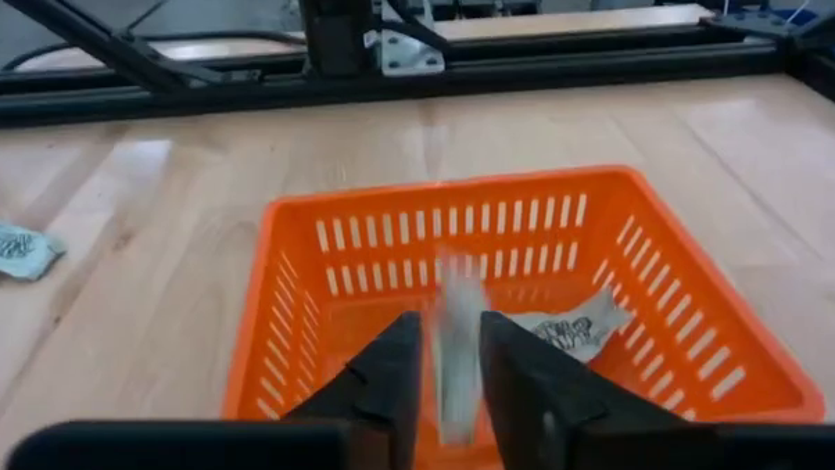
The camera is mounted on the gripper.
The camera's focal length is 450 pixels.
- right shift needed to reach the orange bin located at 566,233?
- yes
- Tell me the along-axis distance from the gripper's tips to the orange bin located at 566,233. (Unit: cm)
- 9.4 centimetres ahead.
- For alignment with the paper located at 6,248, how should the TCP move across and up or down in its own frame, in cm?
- Go 23.3 centimetres left and 3.0 centimetres down.
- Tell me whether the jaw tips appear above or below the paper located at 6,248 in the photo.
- In the photo, the jaw tips are below the paper located at 6,248.
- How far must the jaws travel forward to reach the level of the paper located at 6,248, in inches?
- 5.4 inches or so.
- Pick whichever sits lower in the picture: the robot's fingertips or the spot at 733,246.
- In the picture, the robot's fingertips appear lower than the spot at 733,246.
